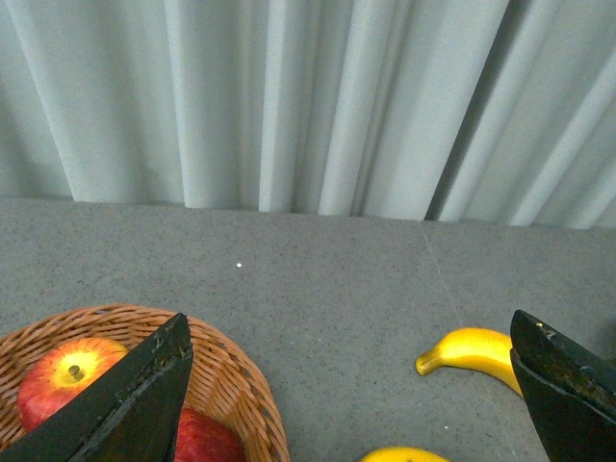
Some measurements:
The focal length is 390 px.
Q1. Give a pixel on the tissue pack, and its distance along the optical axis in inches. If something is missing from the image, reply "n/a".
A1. n/a

Q2. Depth of the apple basket at (250,395) from the viewer (inches)? Roughly is fine. Just the number. If something is missing from the image, reply "n/a".
A2. 10

Q3. Can you tell how far pixel (124,55) is from the camera (inches)? Roughly is fine. Just the number.
A3. 17

